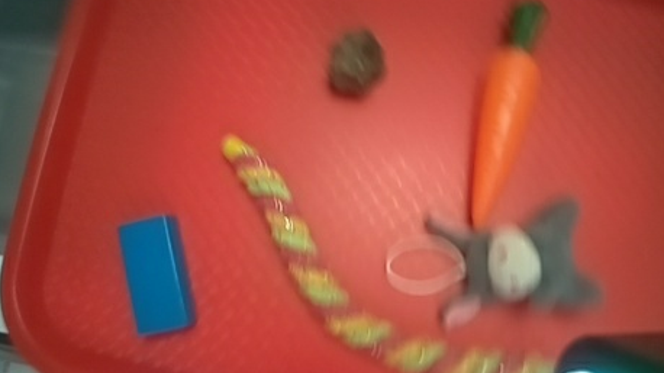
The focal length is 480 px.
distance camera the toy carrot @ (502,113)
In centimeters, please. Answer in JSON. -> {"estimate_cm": 26.7}
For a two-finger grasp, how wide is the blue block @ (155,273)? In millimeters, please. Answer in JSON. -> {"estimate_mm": 34}
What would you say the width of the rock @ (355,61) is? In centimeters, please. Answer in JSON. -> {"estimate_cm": 3.2}
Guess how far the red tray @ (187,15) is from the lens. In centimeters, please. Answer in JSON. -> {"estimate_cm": 28.3}
